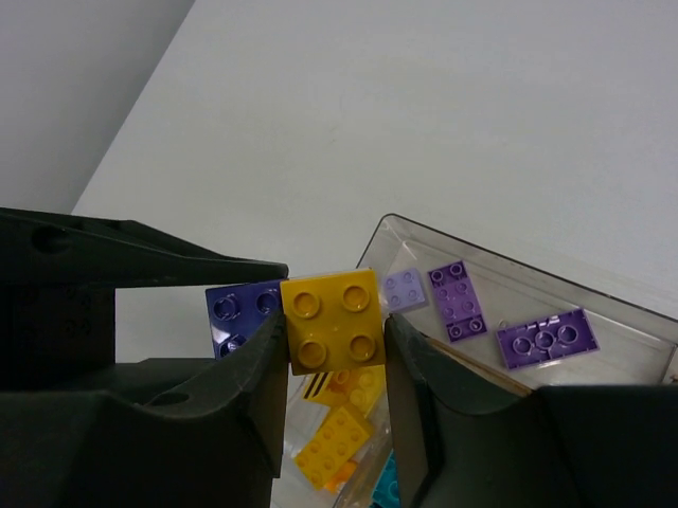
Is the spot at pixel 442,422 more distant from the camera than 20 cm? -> no
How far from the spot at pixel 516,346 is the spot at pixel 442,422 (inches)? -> 10.8 in
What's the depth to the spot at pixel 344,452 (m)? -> 0.323 m
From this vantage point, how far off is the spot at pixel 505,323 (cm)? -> 33.6 cm
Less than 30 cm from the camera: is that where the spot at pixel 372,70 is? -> no
